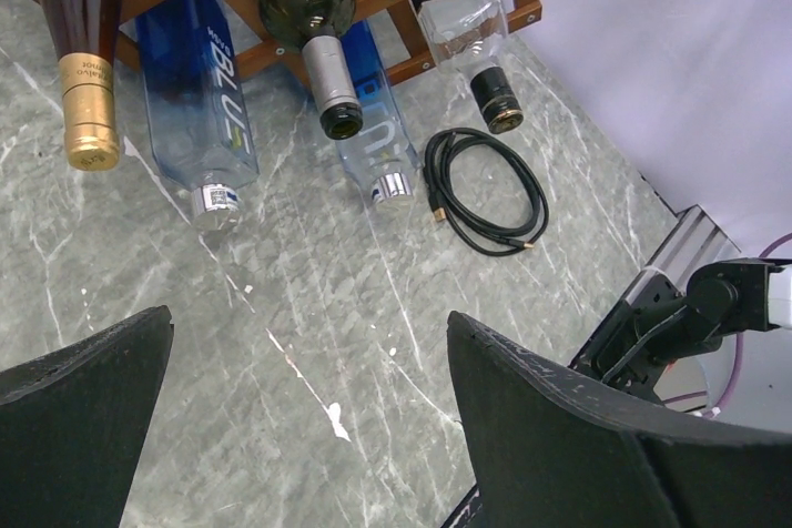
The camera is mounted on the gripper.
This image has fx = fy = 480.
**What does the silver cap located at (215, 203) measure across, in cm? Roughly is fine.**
roughly 3 centimeters

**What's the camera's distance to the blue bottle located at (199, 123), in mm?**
roughly 341 millimeters

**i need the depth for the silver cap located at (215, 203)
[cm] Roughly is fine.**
roughly 34 centimeters

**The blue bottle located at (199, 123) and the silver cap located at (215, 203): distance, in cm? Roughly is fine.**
roughly 6 centimeters

